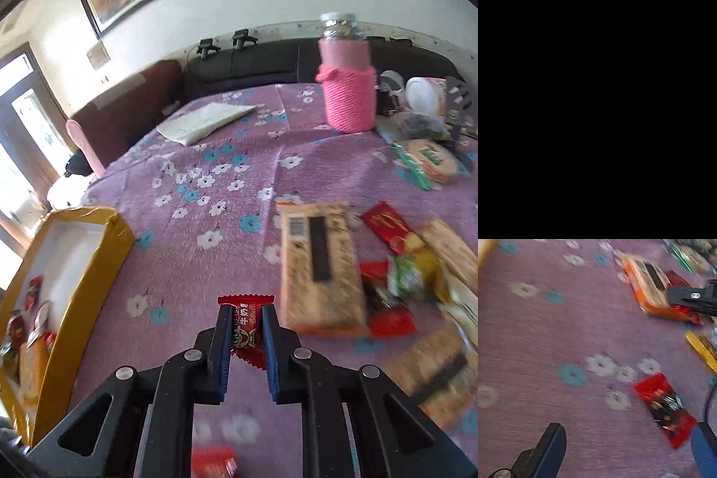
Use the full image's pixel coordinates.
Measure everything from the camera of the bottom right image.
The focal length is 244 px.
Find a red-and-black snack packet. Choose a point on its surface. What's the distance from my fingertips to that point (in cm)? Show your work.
Where the fingertips would meet: at (627, 427), depth: about 13.1 cm
Red-and-black snack packet: at (665, 408), depth: about 20.4 cm
Forward = object depth - fingertip depth = 20.4 - 13.1 = 7.3 cm
Right of the fingertips: about 3.2 cm
Down from the fingertips: about 0.4 cm
Total distance = sqrt(forward^2 + right^2 + down^2) = sqrt(7.3^2 + 3.2^2 + 0.4^2) = 8.0 cm
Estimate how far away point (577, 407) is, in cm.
17.2
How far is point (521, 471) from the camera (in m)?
0.076
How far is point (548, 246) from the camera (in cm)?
27.7
